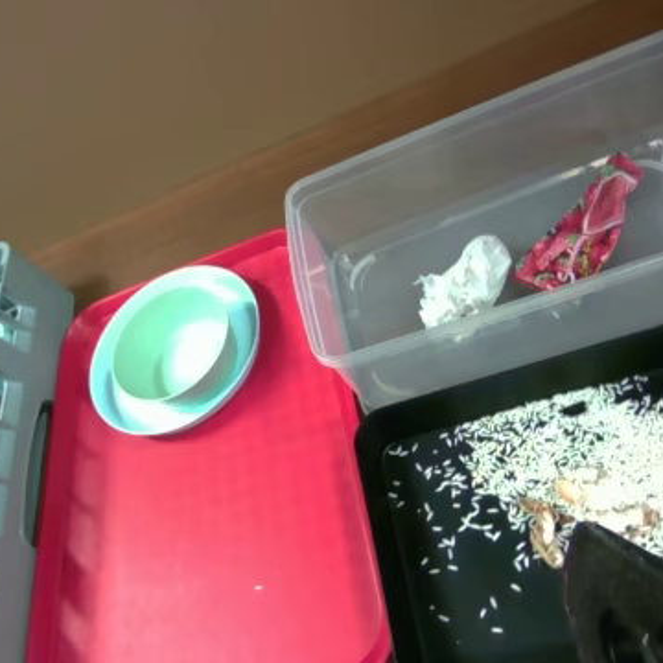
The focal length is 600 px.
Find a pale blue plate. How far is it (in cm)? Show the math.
Location: (140, 417)
Endpoints: (106, 421), (244, 283)
Span in the image = √((244 − 106)² + (421 − 283)²) = 195 px
True span ≈ 18.2 cm
Depth = focal length × true span ÷ span in the image = 600 × 18.2 ÷ 195 = 56.0 cm
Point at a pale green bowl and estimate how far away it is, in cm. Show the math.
Location: (174, 339)
Endpoints: (172, 290), (172, 400)
Span in the image = 400 − 290 = 110 px
True span ≈ 10.8 cm
Depth = focal length × true span ÷ span in the image = 600 × 10.8 ÷ 110 = 58.9 cm
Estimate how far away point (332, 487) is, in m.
0.449
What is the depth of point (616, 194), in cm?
46.6
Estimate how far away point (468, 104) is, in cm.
61.4
